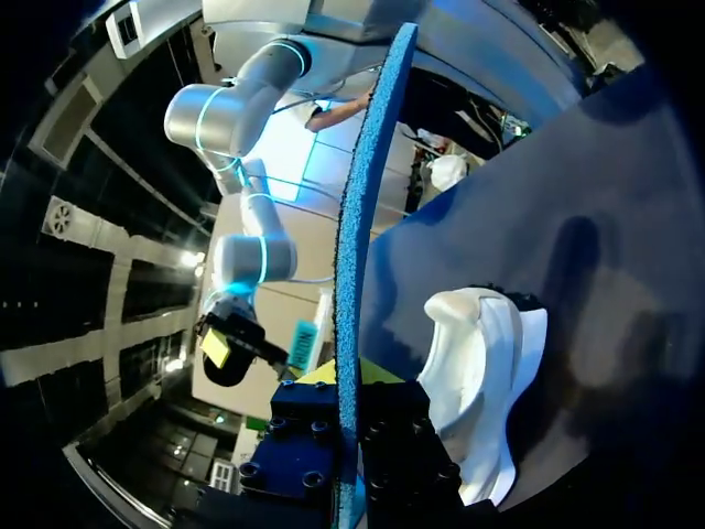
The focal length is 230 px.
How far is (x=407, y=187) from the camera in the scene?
2.469m

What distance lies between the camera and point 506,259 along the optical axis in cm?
24.5

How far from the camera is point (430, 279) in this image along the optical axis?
411 mm

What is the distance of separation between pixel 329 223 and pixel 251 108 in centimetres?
188.3

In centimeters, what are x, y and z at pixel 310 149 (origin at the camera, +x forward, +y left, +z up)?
(166.5, 32.5, 96.2)

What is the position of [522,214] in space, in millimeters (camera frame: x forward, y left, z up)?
(228, -215, 70)

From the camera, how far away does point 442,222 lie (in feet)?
1.381

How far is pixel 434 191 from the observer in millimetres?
2024

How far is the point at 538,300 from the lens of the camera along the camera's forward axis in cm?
18.4

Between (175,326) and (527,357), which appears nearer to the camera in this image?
(527,357)

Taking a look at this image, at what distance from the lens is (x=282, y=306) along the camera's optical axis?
2181 millimetres

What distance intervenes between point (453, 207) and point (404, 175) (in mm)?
2325

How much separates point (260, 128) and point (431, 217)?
37.7 centimetres

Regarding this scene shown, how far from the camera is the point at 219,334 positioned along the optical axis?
25.5 cm

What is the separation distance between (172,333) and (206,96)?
22.499 ft

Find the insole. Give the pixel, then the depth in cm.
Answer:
(358, 244), 5.6 cm

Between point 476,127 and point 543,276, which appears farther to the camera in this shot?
point 476,127

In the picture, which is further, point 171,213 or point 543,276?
point 171,213
